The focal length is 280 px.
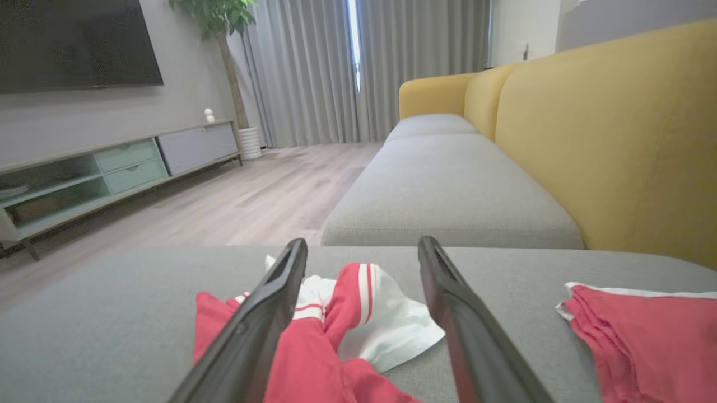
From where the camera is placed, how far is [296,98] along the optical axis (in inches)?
141.16

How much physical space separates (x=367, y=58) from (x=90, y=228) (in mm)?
3086

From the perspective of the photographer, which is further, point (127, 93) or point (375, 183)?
point (127, 93)

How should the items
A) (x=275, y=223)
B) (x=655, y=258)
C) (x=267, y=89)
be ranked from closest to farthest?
(x=655, y=258) → (x=275, y=223) → (x=267, y=89)

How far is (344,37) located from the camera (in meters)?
3.19

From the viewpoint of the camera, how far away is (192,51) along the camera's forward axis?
2.72 m

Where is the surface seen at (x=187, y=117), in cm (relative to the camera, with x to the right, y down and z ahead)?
(-168.8, -105.5, 269.9)

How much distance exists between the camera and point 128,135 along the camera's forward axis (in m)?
2.16

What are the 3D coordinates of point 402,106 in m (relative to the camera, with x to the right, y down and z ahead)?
(0.416, -1.122, 2.625)

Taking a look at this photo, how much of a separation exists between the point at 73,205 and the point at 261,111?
256.6 centimetres

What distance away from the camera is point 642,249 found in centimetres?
46.9

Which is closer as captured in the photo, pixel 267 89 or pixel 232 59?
pixel 232 59

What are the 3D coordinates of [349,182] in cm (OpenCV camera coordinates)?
(-6.6, -31.0, 205.4)

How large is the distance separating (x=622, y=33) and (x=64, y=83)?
292.1cm

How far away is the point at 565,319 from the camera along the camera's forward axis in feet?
0.91

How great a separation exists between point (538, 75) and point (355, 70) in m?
2.84

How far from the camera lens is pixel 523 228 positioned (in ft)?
1.86

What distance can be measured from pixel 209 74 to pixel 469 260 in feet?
11.55

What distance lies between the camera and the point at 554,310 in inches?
11.52

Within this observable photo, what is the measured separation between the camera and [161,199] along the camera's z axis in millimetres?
2161

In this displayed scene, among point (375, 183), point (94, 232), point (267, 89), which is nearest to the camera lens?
point (375, 183)

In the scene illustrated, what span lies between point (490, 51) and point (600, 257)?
320.5cm
